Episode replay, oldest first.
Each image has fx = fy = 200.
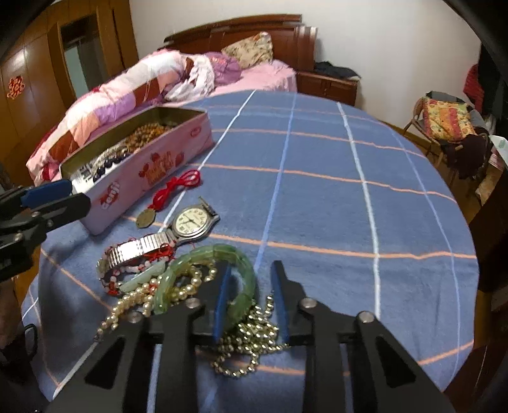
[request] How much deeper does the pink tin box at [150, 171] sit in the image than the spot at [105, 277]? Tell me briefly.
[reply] About 6.1 centimetres further away.
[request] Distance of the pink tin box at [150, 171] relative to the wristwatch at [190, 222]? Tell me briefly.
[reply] ~8.2 centimetres
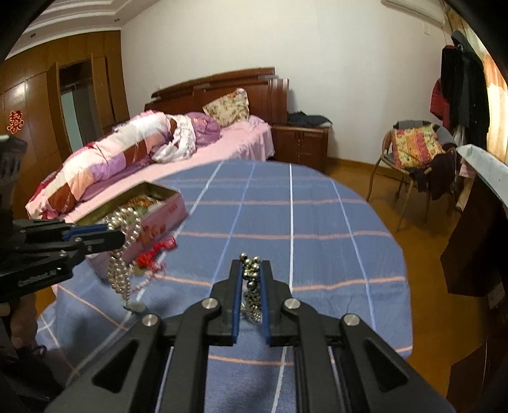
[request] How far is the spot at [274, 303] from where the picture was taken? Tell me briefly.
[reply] Estimated at 8.0 centimetres.
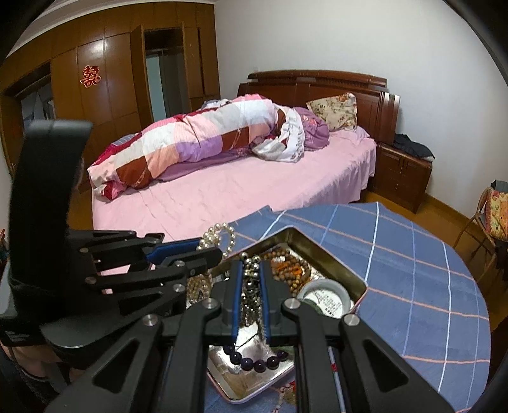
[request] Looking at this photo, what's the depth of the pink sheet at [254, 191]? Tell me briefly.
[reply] Maybe 74.2 centimetres.
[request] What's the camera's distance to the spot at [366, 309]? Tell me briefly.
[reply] 20.6 centimetres from the camera.
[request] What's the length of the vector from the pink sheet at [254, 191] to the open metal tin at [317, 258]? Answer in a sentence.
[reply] My estimate is 51.2 centimetres.
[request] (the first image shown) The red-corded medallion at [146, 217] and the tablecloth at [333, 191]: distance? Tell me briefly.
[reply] roughly 18.4 centimetres
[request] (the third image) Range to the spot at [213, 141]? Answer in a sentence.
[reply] It's roughly 87.5 centimetres from the lens.
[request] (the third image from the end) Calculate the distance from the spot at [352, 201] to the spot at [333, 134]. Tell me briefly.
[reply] Looks like 13.5 centimetres.
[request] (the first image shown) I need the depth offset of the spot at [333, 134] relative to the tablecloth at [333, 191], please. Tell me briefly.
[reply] Close to 6.9 centimetres.
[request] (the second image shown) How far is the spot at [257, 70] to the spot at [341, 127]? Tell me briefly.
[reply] Approximately 107.3 centimetres.
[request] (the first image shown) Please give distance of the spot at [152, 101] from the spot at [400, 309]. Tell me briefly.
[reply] Just about 121.6 centimetres.
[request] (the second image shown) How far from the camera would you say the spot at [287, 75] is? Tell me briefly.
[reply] 162.1 centimetres or so.
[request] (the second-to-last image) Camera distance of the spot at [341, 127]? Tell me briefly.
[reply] 174.5 centimetres from the camera.
